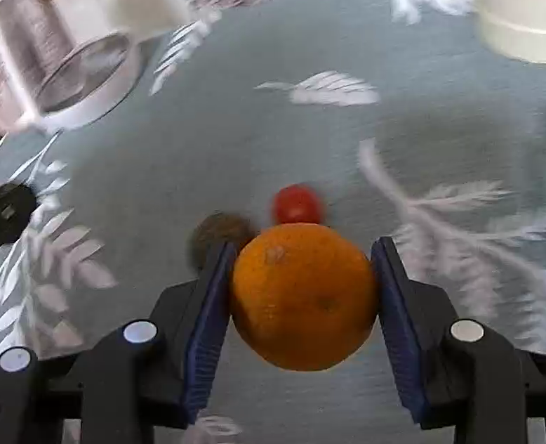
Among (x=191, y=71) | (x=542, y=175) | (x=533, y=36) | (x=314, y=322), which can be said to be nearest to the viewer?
(x=314, y=322)

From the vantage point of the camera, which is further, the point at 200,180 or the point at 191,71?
the point at 191,71

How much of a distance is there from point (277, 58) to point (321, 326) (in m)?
0.327

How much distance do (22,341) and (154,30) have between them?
510mm

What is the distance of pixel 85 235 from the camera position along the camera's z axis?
1.036ft

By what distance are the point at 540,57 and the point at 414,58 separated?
104mm

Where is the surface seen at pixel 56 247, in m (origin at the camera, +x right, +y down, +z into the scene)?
(-0.175, 0.027, 0.320)

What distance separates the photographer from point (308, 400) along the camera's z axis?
19.1 centimetres

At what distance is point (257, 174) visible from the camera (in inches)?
11.58

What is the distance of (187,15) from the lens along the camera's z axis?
0.531 meters

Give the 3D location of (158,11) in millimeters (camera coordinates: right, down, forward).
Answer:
(-180, -309, 580)

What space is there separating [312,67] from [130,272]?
224 mm

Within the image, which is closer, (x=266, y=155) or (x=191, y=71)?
(x=266, y=155)

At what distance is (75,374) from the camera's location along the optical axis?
0.242 ft

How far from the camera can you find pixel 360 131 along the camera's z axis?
283 millimetres

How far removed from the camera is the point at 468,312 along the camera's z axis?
187 millimetres

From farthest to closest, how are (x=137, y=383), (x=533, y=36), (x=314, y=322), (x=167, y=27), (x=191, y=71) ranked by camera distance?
(x=167, y=27), (x=191, y=71), (x=533, y=36), (x=314, y=322), (x=137, y=383)

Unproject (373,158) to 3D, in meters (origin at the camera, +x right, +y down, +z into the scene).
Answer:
(0.064, -0.039, 0.265)

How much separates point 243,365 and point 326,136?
163 mm

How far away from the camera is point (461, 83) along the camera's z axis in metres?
0.281

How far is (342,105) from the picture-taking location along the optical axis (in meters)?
0.307

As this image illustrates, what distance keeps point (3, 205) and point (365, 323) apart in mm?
208

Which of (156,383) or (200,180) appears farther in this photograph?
(200,180)
